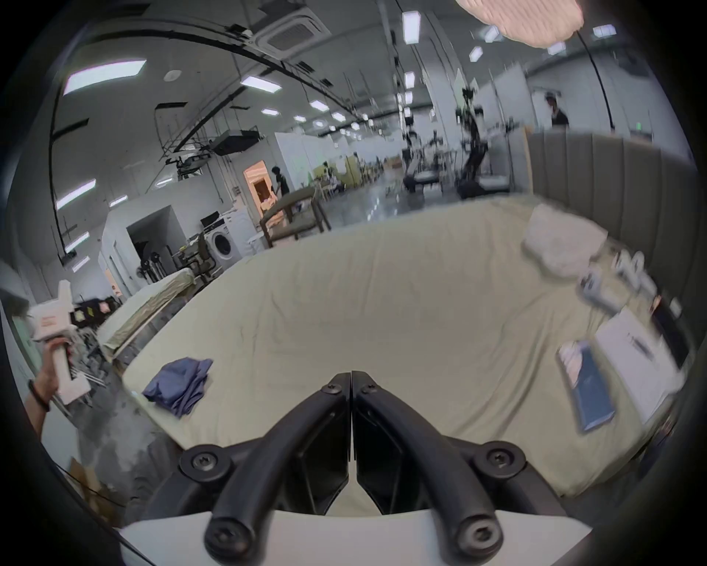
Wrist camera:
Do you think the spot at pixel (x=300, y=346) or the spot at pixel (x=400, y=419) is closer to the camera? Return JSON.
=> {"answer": "spot at pixel (x=400, y=419)"}
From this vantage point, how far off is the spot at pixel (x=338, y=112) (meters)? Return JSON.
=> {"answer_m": 6.05}
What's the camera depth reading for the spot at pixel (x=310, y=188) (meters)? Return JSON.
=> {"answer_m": 2.02}
